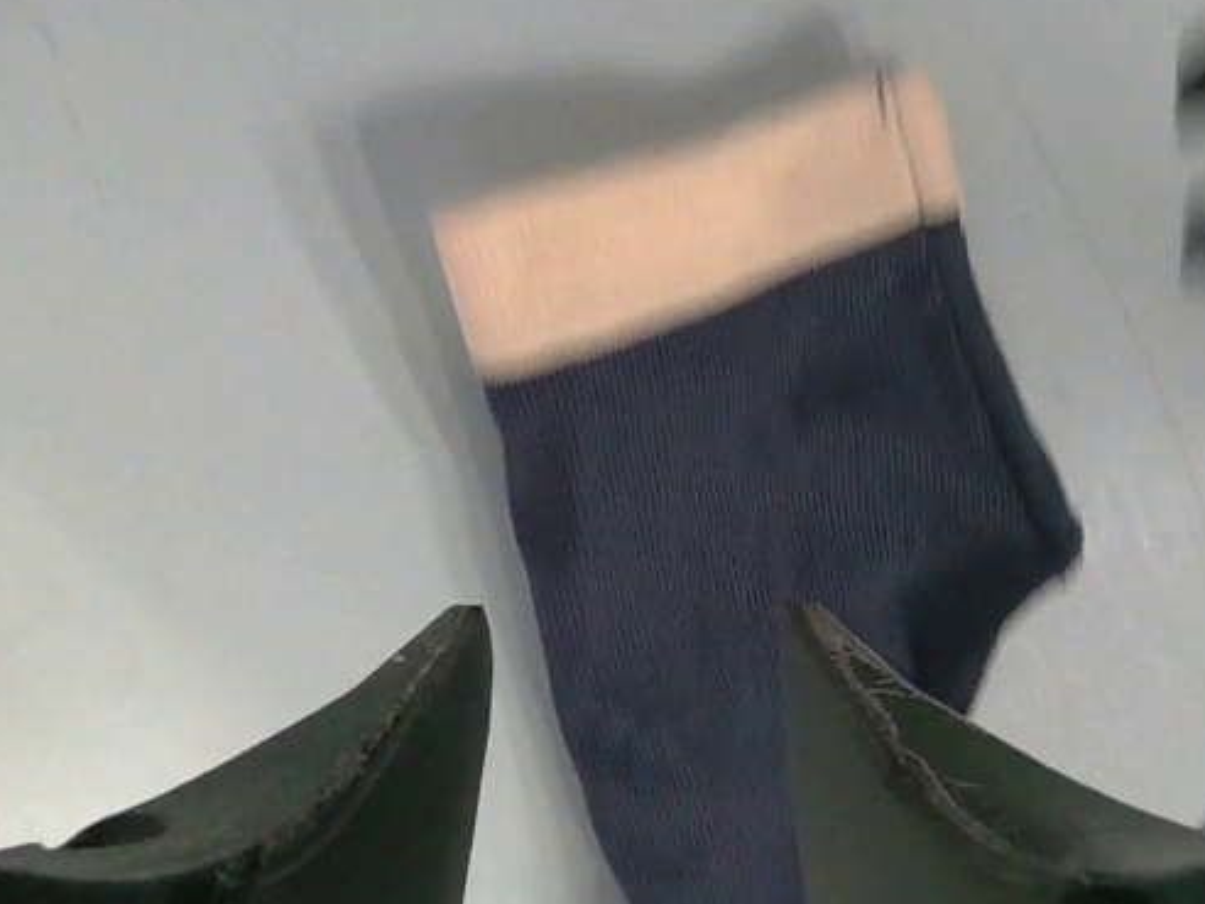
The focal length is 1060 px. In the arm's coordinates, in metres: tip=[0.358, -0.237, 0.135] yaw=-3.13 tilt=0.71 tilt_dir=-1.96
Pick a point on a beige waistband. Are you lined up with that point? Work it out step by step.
Beige waistband: at (608, 253)
Going straight down, the gripper lands at: (478, 464)
Offset right in the image: about 0.029 m
Offset up in the image: about 0.052 m
Image right, in the arm's axes = (cos(yaw), sin(yaw)) = (cos(-3.13), sin(-3.13)) = (-1.000, -0.012)
Image up, in the arm's axes = (-sin(yaw), cos(yaw)) = (0.012, -1.000)
Move = offset right * image right + offset up * image up = 0.029 * (-1.000, -0.012) + 0.052 * (0.012, -1.000) = (-0.028, -0.052) m
Goal = tip + move = (0.358, -0.237) + (-0.028, -0.052) = (0.330, -0.289) m
Distance to move = sqrt((-0.028)^2 + (-0.052)^2) = 0.059 m
Lined up (within 0.02 m)? 0.059 >= 0.02, so no
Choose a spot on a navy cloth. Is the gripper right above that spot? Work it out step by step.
Navy cloth: at (789, 456)
Going straight down, the gripper lands at: (478, 464)
Offset right in the image: about 0.082 m
Offset up in the image: about -0.001 m
Image right, in the arm's axes = (cos(yaw), sin(yaw)) = (cos(-3.13), sin(-3.13)) = (-1.000, -0.012)
Image up, in the arm's axes = (-sin(yaw), cos(yaw)) = (0.012, -1.000)
Move = offset right * image right + offset up * image up = 0.082 * (-1.000, -0.012) + (-0.001) * (0.012, -1.000) = (-0.082, 0.000) m
Goal = tip + move = (0.358, -0.237) + (-0.082, 0.000) = (0.276, -0.237) m
Distance to move = sqrt((-0.082)^2 + 0.000^2) = 0.082 m
Lined up (within 0.02 m)? 0.082 >= 0.02, so no
